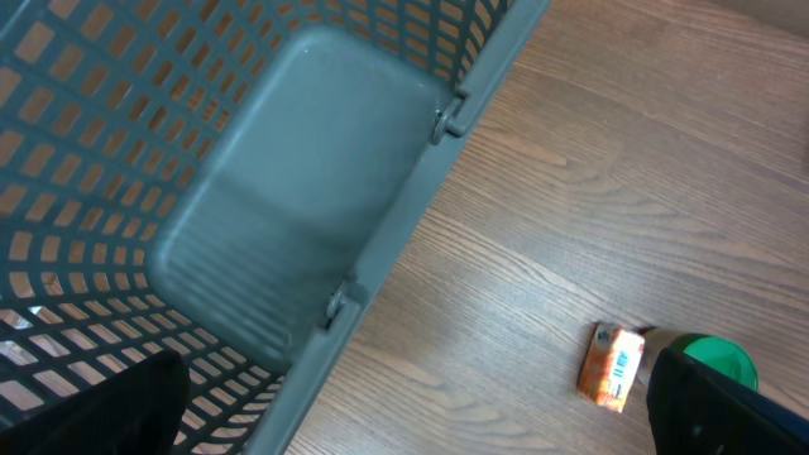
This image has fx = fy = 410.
[request] By how much, and which way, is the green round cap off to the side of the gripper?
[reply] Right by 10.4 in.
[request] The gripper tips — how far from the basket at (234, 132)?
[reply] 17.6 in.
[request] How far in the gripper's pointing direction does the green round cap lie beyond the fingertips?
[reply] 7.8 in.
